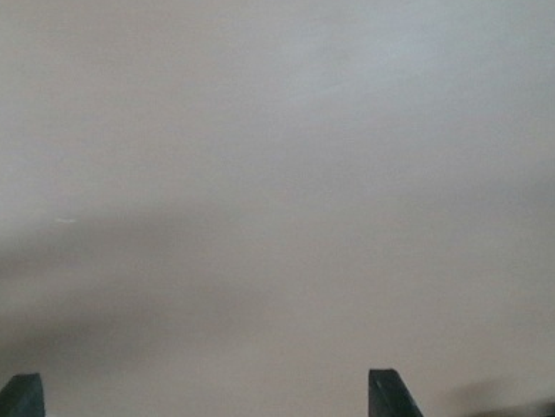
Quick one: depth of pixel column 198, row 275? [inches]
17.9in
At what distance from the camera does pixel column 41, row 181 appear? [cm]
43.0cm
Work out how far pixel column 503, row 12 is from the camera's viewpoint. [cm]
45.2cm
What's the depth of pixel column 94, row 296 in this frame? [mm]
449mm
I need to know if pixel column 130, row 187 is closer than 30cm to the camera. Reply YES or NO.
NO
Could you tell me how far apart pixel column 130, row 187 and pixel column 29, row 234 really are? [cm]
9.0cm
